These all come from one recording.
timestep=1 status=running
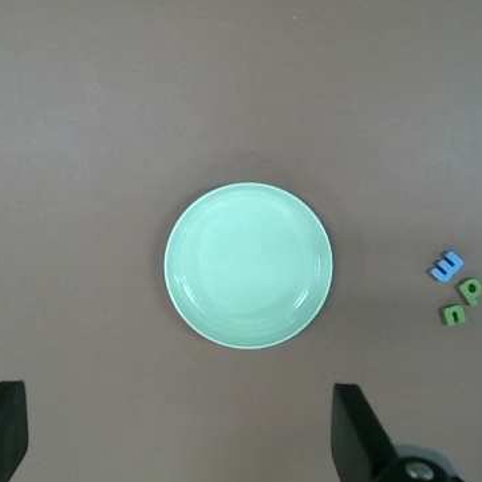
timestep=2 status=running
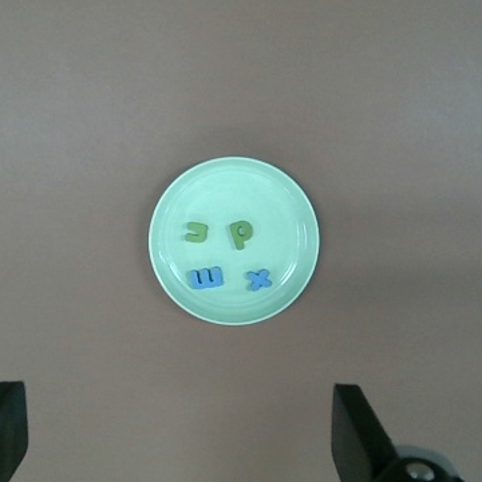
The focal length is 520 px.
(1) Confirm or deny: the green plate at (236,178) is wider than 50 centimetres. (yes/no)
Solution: no
